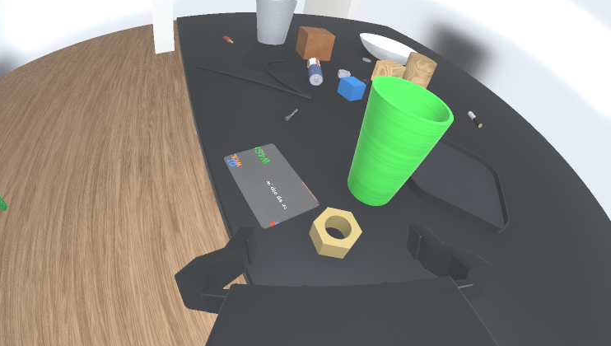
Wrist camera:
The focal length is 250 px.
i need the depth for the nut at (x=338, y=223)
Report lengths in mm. 190 mm
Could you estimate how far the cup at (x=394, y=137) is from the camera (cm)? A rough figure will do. 16 cm
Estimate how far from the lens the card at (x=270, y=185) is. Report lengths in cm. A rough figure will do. 21 cm
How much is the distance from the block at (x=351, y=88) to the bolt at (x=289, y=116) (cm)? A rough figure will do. 11 cm
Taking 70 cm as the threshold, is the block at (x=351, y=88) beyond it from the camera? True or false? False
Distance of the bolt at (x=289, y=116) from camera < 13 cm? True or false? False
